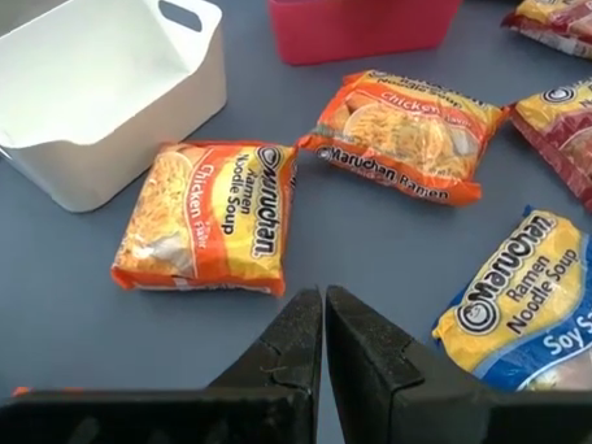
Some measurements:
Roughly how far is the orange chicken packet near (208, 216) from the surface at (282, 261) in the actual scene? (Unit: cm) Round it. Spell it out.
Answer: six centimetres
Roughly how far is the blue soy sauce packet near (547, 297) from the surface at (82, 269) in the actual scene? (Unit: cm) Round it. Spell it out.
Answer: thirty centimetres
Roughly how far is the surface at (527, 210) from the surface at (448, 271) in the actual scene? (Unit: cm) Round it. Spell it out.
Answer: seven centimetres
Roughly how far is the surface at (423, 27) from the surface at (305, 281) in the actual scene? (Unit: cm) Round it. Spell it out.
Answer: twenty-nine centimetres
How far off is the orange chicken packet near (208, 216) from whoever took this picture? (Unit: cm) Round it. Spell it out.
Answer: twenty-seven centimetres
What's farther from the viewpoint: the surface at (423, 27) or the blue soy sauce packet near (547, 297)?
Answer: the surface at (423, 27)
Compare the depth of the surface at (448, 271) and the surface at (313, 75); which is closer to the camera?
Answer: the surface at (448, 271)
